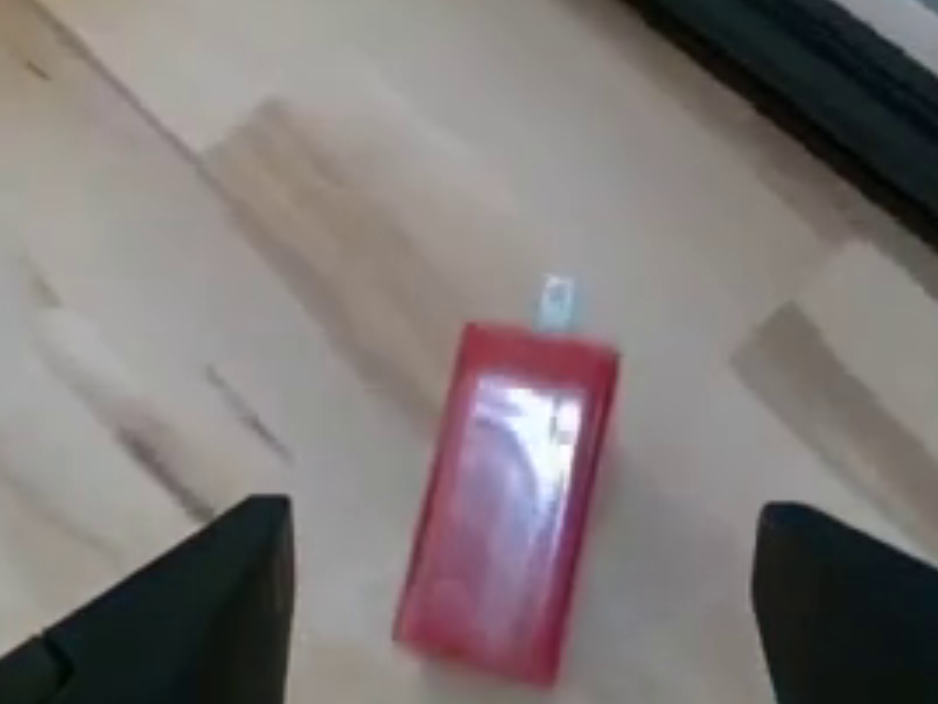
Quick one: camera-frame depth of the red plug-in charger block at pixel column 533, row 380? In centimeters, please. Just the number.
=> 19
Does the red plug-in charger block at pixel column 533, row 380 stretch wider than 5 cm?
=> no
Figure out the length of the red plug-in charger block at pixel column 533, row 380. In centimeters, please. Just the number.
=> 6
